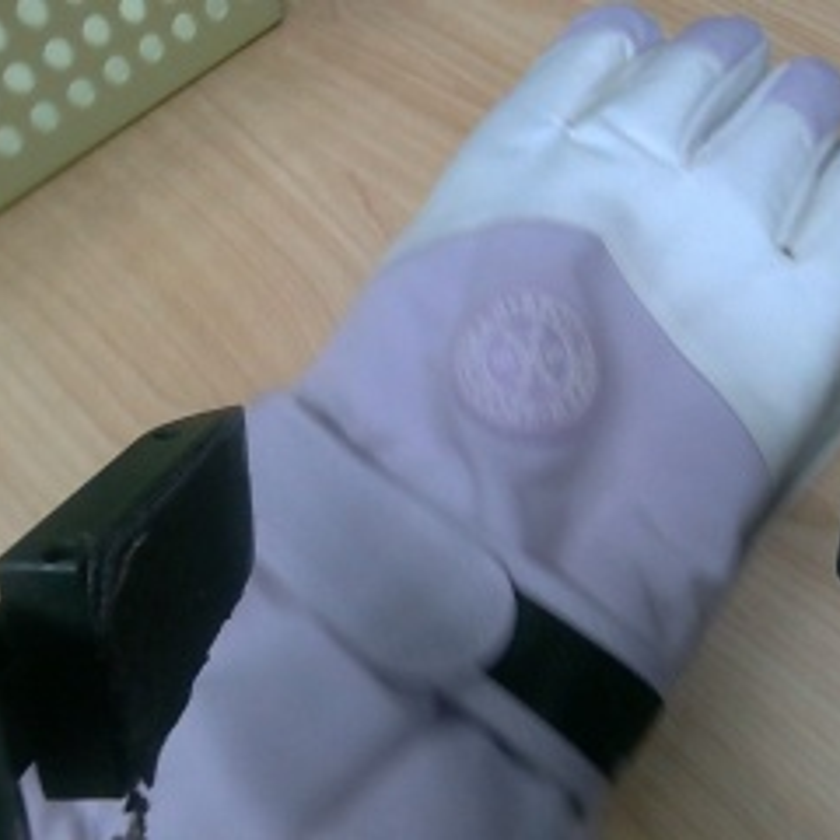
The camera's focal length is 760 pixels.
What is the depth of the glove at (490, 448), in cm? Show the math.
Real span ≈ 9.3 cm
Edges: (330, 345), (715, 594)
Apparent span = √((715 - 330)² + (594 - 345)²) = 459 px
Depth = focal length × real span / apparent span = 760 × 9.3 / 459 = 15.4 cm
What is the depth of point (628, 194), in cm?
16.1
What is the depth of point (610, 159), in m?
0.166
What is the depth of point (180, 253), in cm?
25.3
